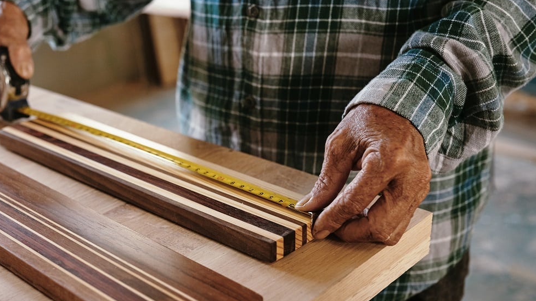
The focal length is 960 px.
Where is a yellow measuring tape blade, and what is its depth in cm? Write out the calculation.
Location: (174, 160)
Endpoints: (22, 107), (310, 215)
Apparent size = sqrt((310 - 22)^2 + (215 - 107)^2) = 308 px
Real size: about 29.3 cm
Distance = focal length * real size / apparent size = 960 * 29.3 / 308 = 91.3 cm
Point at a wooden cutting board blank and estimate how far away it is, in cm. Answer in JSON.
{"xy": [85, 259], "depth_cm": 79.2}
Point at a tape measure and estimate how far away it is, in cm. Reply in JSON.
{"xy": [20, 107], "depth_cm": 111.8}
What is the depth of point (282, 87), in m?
1.000
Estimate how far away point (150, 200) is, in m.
0.887
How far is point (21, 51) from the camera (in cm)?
108.6
